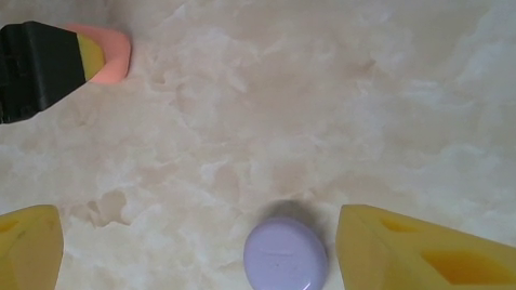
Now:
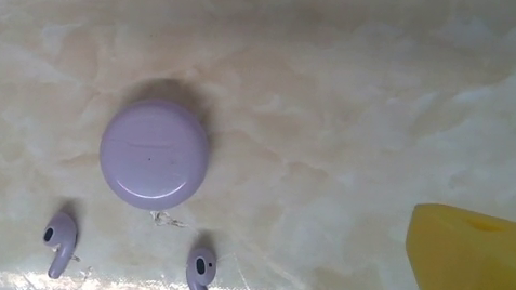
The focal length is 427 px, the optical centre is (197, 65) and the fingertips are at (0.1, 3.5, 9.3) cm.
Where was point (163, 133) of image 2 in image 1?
[286, 243]
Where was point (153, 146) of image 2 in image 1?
[280, 255]
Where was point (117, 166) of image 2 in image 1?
[255, 270]
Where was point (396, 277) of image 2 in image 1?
out of view
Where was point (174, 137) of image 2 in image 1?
[295, 247]
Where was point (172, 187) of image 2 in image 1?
out of view
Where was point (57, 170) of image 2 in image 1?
[217, 274]
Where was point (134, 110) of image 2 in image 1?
[266, 226]
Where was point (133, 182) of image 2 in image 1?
[268, 284]
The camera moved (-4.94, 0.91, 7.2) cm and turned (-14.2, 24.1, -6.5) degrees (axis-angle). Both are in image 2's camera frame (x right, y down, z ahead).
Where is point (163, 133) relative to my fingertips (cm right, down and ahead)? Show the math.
In image 1: (286, 243)
Lens distortion: small
Without the rotation = (286, 243) rotated by (14.2, -24.1, 6.5) degrees = (89, 127)
Shift in x = 89 - 163 = -74 px
Pixels from centre = 89 - 197 = -108 px
Depth = (focal length × move right - pixels from centre × move ahead) / shift = (427 × (-4.94) - (-108) × 7.2) / (-74) = (-2109.38 - (-777.6)) / (-74) = -1331.78 / (-74) = 18.0 cm
Right of the camera = (x - centre x) × depth / focal length = (163 - 197) × 18.0 / 427 = -1.4 cm
Down from the camera = (y - centre y) × depth / focal length = (133 - 65) × 18.0 / 427 = 2.9 cm
From the fingertips = (right, down, depth) - fingertips = (-1.4, 2.9, 18.0) - (0.1, 3.5, 9.3) = (-1.5, -0.6, 8.7) cm
Between the fingers? no
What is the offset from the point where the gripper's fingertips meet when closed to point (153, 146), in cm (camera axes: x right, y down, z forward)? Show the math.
In image 1: (280, 255)
Lens distortion: small
Without the rotation = (280, 255) rotated by (14.2, -24.1, 6.5) degrees = (82, 137)
Shift in x = 82 - 153 = -71 px
Pixels from centre = 82 - 197 = -115 px
Depth = (focal length × move right - pixels from centre × move ahead) / shift = (427 × (-4.94) - (-115) × 7.2) / (-71) = (-2109.38 - (-828)) / (-71) = -1281.38 / (-71) = 18.0 cm
Right of the camera = (x - centre x) × depth / focal length = (153 - 197) × 18.0 / 427 = -1.9 cm
Down from the camera = (y - centre y) × depth / focal length = (146 - 65) × 18.0 / 427 = 3.4 cm
From the fingertips = (right, down, depth) - fingertips = (-1.9, 3.4, 18.0) - (0.1, 3.5, 9.3) = (-2.0, -0.1, 8.7) cm
Between the fingers? no
